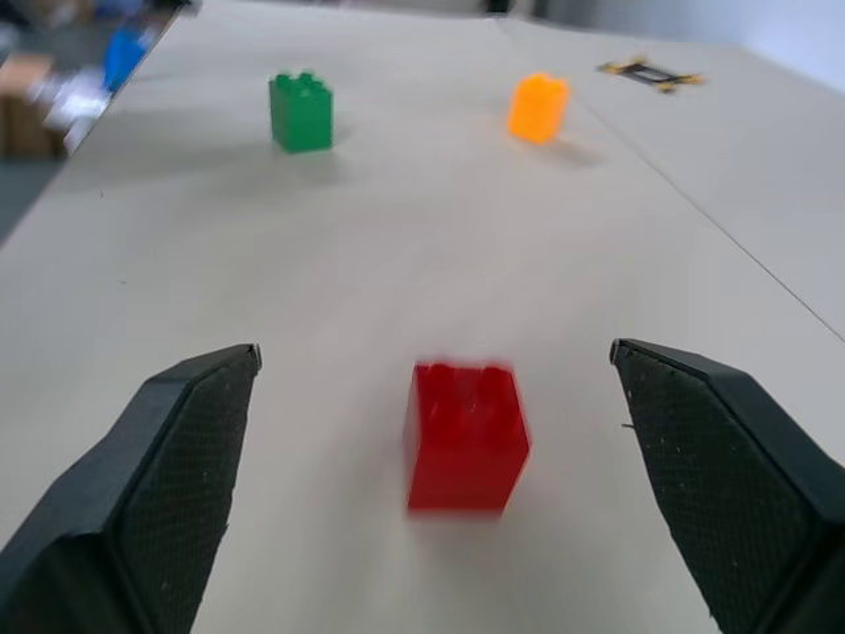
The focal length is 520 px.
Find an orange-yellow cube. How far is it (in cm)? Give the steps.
Pixel: (541, 95)
Edge pixels: (528, 140), (547, 76)
Apparent size = √((547 − 528)² + (140 − 76)²) = 67 px
True size ≈ 4.7 cm
Distance = focal length × true size / apparent size = 520 × 4.7 / 67 = 36.5 cm
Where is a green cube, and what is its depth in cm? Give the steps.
Pixel: (300, 99)
Edge pixels: (301, 73), (301, 151)
Apparent size = 151 − 73 = 78 px
True size ≈ 4.7 cm
Distance = focal length × true size / apparent size = 520 × 4.7 / 78 = 31.3 cm
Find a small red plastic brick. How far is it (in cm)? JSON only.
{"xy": [468, 441], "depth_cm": 14.2}
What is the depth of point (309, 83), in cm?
32.2
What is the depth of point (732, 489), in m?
0.068
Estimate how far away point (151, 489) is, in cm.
6.1
